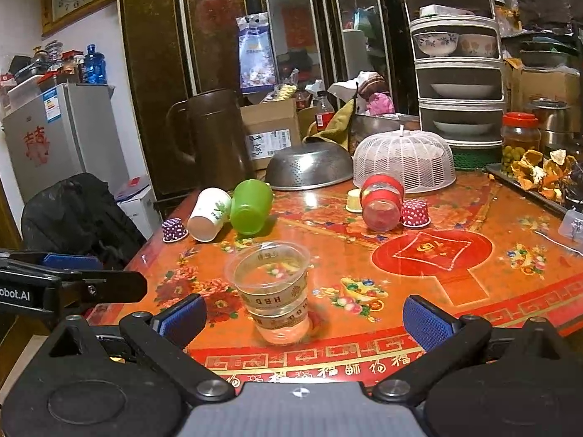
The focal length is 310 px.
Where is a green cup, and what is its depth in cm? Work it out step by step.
Pixel: (252, 196)
Endpoints: (231, 204), (270, 210)
Apparent span = √((270 − 231)² + (210 − 204)²) = 39 px
Actual span ≈ 6.3 cm
Depth = focal length × actual span ÷ apparent span = 310 × 6.3 ÷ 39 = 50.1 cm
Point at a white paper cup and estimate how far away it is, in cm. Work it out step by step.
Pixel: (211, 211)
Endpoints: (194, 208), (225, 222)
Apparent span = √((225 − 194)² + (222 − 208)²) = 34 px
Actual span ≈ 5.6 cm
Depth = focal length × actual span ÷ apparent span = 310 × 5.6 ÷ 34 = 51.1 cm
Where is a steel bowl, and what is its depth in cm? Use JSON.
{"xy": [314, 164], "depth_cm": 68.5}
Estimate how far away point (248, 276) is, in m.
0.269
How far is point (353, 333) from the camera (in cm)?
27.4
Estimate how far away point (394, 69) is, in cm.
124.7
